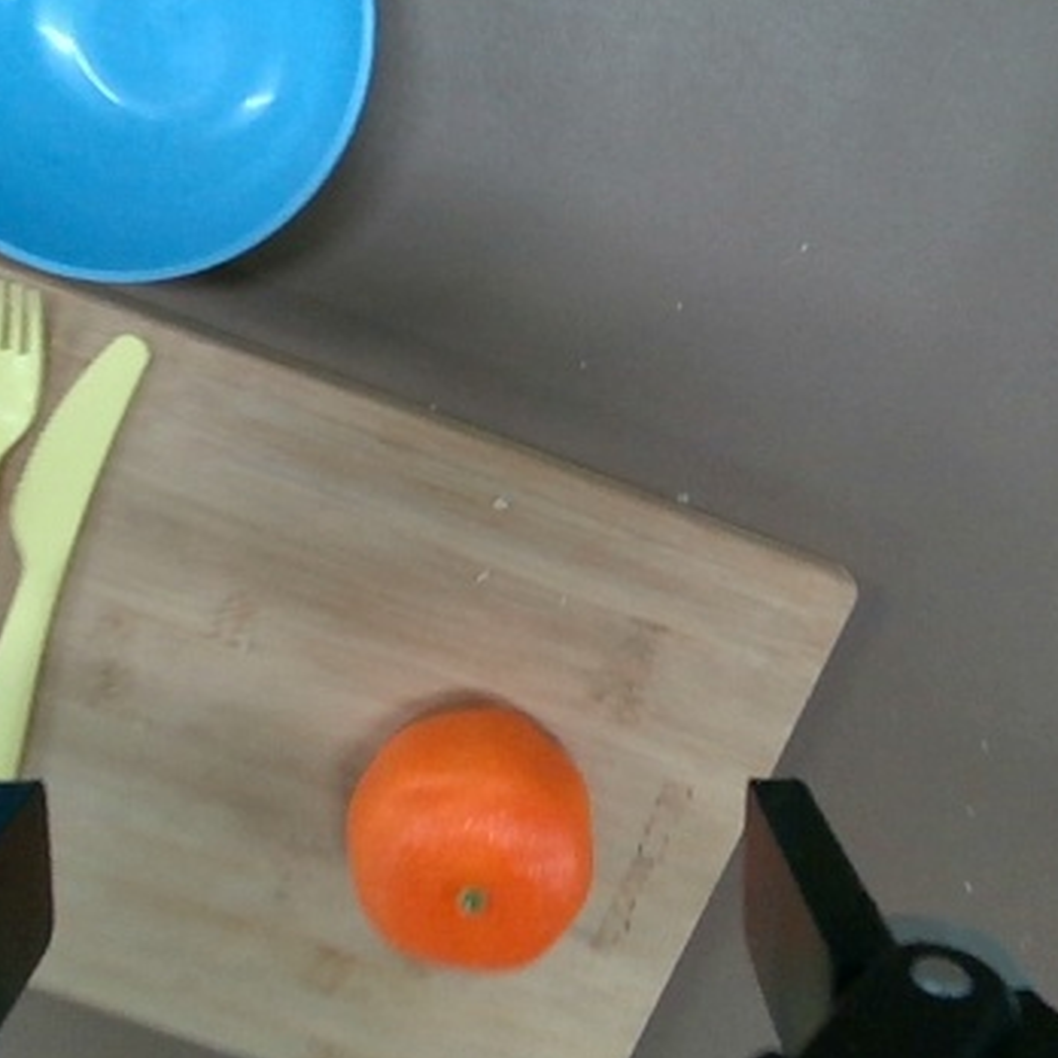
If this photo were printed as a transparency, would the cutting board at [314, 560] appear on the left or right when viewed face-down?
right

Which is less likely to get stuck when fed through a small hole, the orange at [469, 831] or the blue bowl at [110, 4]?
the orange

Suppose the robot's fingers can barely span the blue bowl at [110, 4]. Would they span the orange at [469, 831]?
yes

